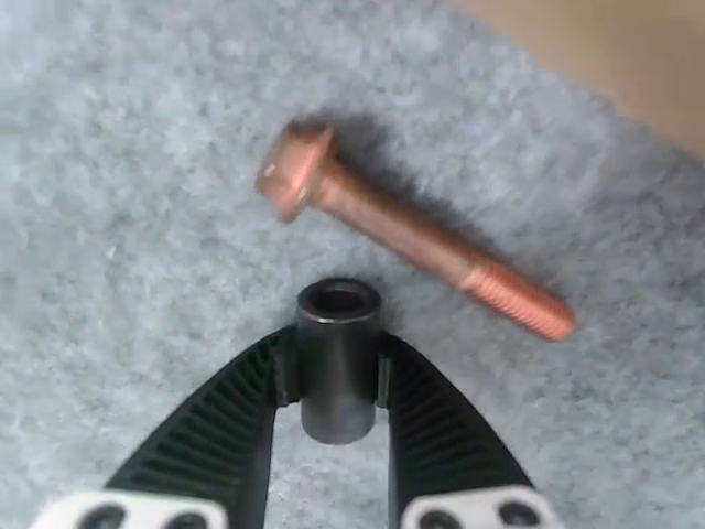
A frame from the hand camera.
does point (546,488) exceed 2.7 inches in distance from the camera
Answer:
yes
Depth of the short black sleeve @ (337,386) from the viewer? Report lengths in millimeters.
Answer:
approximately 106 millimeters
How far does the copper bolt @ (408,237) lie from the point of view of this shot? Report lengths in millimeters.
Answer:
approximately 92 millimeters
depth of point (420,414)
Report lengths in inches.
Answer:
approximately 3.8 inches
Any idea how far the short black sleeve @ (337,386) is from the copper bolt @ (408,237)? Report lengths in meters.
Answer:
approximately 0.037 meters
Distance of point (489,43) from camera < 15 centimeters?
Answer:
yes
